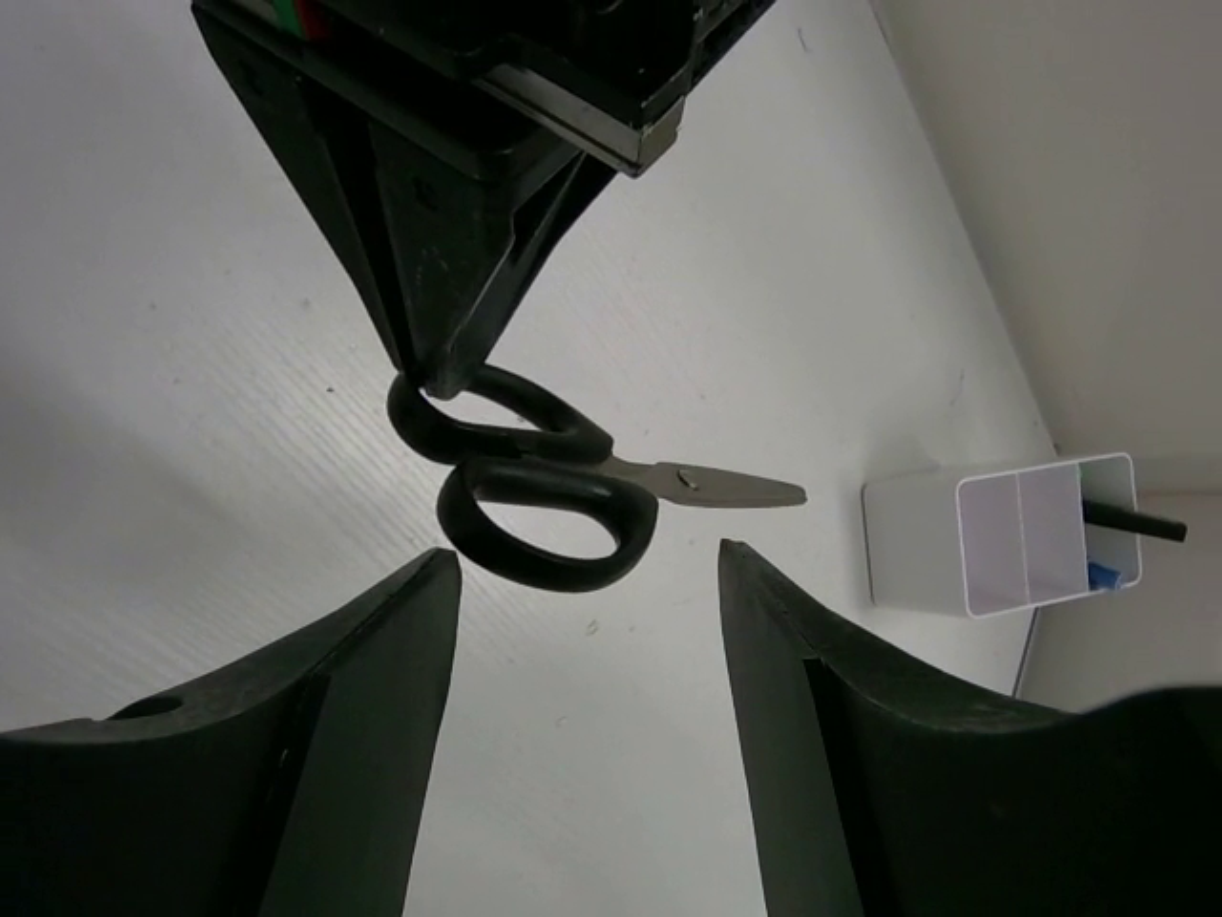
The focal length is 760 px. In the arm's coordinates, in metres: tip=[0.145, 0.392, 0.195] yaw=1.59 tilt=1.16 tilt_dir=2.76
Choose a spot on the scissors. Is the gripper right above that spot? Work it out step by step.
Scissors: pixel (554, 467)
Where the gripper would land: (582, 561)
Gap right in the picture: about 0.002 m
Gap up in the picture: about 0.020 m
Picture right, in the arm's axes = (cos(yaw), sin(yaw)) = (cos(1.59), sin(1.59)) = (-0.019, 1.000)
Picture up, in the arm's axes = (-sin(yaw), cos(yaw)) = (-1.000, -0.019)
Move = gap right * picture right + gap up * picture up = 0.002 * (-0.019, 1.000) + 0.020 * (-1.000, -0.019) = (-0.020, 0.002) m
Goal = tip + move = (0.145, 0.392) + (-0.020, 0.002) = (0.125, 0.394) m
Length of the move = sqrt((-0.020)^2 + 0.002^2) = 0.02010 m
Lined up (within 0.02 m)? 0.02010 >= 0.02, so no
